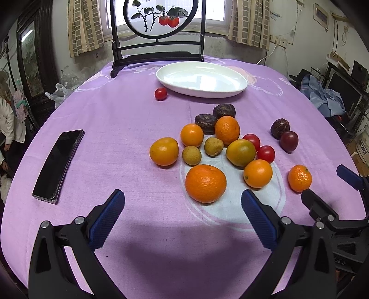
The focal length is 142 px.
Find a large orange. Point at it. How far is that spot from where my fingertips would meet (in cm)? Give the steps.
Where the fingertips would meet: pixel (182, 188), depth ≈ 13.1 cm
Large orange: pixel (205, 183), depth ≈ 13.8 cm
Ahead = object depth - fingertip depth = 13.8 - 13.1 = 0.7 cm
Right of the fingertips ≈ 2.4 cm
Down from the fingertips ≈ -0.2 cm
Straight-line distance = sqrt(ahead^2 + right^2 + down^2) = sqrt(0.7^2 + 2.4^2 + (-0.2)^2) = 2.5 cm
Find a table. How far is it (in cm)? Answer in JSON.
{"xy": [115, 119], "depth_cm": 25.8}
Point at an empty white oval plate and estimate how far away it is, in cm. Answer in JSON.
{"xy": [184, 69], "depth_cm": 41.9}
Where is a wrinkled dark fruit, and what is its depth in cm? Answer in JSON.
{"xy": [279, 128], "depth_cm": 21.6}
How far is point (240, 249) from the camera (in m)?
0.118
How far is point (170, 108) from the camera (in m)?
0.284
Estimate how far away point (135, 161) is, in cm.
19.6
